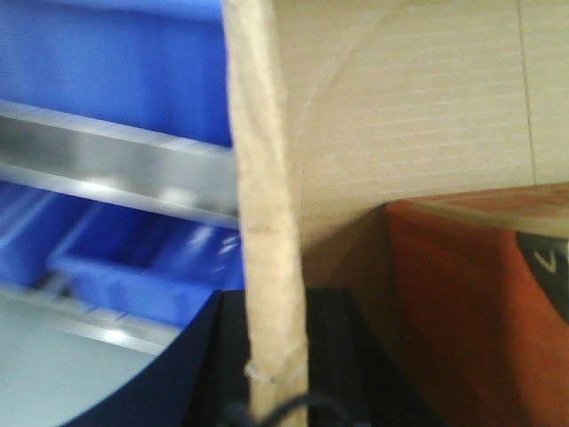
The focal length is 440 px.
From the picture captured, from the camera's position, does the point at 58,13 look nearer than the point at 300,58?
No

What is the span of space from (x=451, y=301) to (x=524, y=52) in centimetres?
16.6

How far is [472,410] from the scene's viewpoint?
0.517 feet

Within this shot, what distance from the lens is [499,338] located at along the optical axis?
0.129 m

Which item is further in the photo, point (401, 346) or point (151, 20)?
point (151, 20)

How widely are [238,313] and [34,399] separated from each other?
3.887ft

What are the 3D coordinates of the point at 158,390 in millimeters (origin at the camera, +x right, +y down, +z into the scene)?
(-18, 31, 70)

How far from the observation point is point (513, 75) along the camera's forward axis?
24.9 cm

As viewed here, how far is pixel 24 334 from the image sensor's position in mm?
1130

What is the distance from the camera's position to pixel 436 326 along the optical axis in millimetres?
182

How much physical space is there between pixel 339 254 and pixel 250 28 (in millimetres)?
190

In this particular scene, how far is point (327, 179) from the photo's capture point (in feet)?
0.798

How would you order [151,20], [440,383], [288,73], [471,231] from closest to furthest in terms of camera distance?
1. [471,231]
2. [440,383]
3. [288,73]
4. [151,20]

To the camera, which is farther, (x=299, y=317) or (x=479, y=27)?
(x=479, y=27)

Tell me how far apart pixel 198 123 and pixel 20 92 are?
0.197m

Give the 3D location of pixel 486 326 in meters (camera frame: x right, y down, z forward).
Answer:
(0.065, 0.041, 0.135)

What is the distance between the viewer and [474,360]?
151mm

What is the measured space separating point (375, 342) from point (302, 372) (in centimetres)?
2.1

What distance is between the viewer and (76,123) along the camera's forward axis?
1.593 ft

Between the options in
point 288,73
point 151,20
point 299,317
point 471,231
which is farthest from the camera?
point 151,20

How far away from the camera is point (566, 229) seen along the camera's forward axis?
0.306 ft

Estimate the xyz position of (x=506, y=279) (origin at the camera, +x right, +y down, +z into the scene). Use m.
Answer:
(0.062, 0.023, 0.118)

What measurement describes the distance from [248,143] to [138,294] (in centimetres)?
88.7
